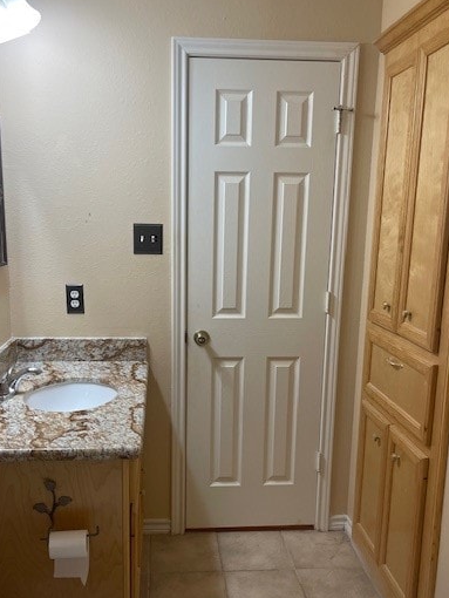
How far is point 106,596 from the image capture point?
148cm

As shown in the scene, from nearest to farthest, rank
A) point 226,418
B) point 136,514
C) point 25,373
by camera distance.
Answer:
point 136,514 → point 25,373 → point 226,418

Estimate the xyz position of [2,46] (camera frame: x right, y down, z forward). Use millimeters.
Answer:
(-825, -938, 2017)

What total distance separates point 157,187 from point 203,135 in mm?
270

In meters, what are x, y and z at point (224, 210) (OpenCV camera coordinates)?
(0.00, -0.36, 2.20)

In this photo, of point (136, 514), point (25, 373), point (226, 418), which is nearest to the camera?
point (136, 514)

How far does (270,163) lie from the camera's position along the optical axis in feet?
7.20

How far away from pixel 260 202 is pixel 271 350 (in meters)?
0.62

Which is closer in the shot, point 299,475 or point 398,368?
point 398,368

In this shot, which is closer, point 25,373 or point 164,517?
point 25,373

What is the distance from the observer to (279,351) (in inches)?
91.1

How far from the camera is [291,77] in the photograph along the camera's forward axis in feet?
7.07

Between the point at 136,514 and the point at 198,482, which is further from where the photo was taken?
the point at 198,482

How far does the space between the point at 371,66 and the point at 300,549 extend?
6.64 feet

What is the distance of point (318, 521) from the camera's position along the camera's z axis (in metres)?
2.43

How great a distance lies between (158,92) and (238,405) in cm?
132

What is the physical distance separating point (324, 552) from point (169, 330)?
1.17 meters

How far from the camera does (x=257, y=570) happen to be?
2.15 meters

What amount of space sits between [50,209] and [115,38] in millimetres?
689

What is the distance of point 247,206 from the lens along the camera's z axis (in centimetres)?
221

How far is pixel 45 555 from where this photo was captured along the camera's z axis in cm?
145

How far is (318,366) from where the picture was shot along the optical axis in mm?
2342

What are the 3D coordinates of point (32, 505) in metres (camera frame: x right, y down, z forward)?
(-0.53, 0.57, 1.42)
